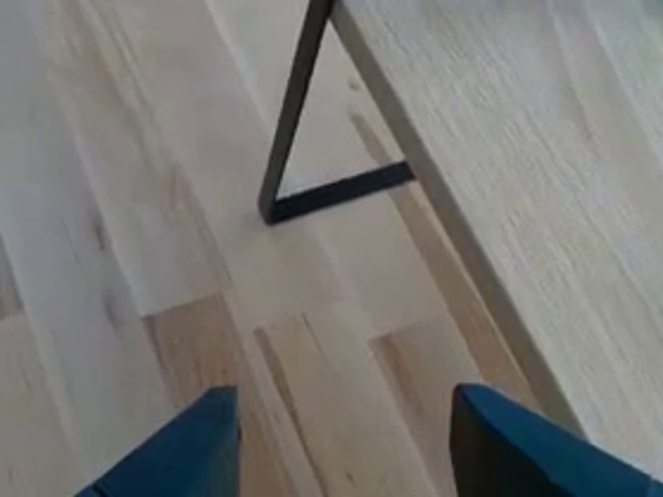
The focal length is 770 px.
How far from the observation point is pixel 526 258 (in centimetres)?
20.8

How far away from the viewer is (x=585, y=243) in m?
0.21

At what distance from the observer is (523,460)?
82 mm

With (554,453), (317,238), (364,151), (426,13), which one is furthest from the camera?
(364,151)

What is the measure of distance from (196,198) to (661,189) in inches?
8.25

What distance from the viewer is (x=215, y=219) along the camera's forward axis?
36.2 centimetres

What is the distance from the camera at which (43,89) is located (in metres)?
0.37

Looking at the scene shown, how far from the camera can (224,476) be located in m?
0.08

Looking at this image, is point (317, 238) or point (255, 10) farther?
point (255, 10)

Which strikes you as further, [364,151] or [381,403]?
[364,151]

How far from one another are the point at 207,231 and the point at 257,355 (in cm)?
6.4

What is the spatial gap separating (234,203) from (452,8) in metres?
0.16

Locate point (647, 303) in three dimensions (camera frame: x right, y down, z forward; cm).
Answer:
(8.4, 1.5, 21.0)

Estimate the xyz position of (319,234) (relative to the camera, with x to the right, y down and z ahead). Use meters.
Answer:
(-0.006, -0.007, 0.372)

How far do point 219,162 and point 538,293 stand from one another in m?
0.21

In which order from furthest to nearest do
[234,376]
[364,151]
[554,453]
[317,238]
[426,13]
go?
[364,151]
[317,238]
[234,376]
[426,13]
[554,453]

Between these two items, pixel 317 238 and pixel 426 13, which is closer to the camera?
pixel 426 13

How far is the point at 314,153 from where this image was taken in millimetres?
391

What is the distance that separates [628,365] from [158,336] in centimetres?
20.0

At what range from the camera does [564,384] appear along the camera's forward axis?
0.19 m

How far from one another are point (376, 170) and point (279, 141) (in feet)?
0.31

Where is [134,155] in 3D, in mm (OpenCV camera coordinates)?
(-95, -44, 366)

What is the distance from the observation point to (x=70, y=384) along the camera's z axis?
1.026 feet
